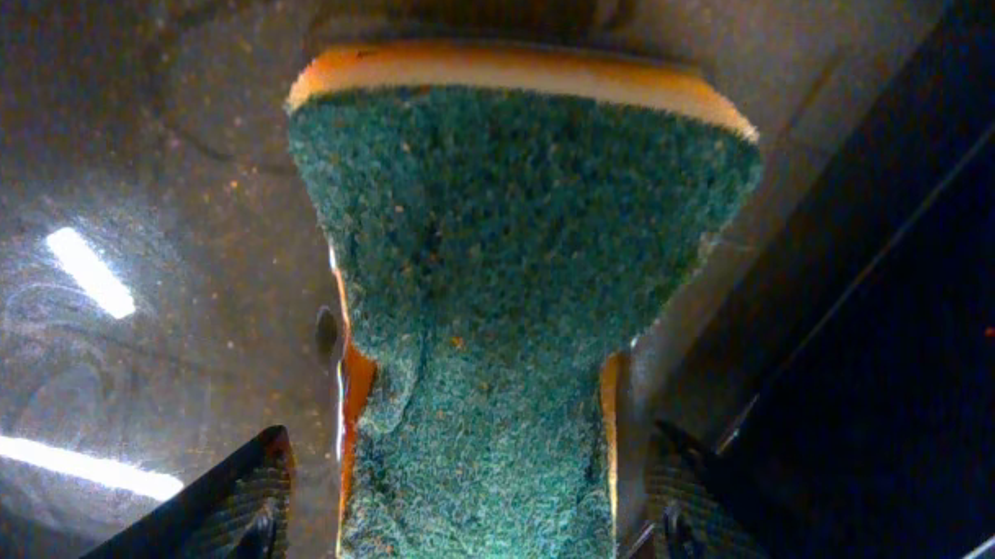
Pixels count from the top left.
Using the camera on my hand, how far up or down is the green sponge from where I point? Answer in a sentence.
In the gripper frame, the vertical correction needed to align with the green sponge is 5.0 centimetres up.
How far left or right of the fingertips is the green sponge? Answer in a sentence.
The lateral offset of the green sponge from the gripper fingertips is 0.7 centimetres right.
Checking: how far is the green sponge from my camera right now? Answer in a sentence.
From the viewpoint of this photo, the green sponge is 6.5 centimetres away.
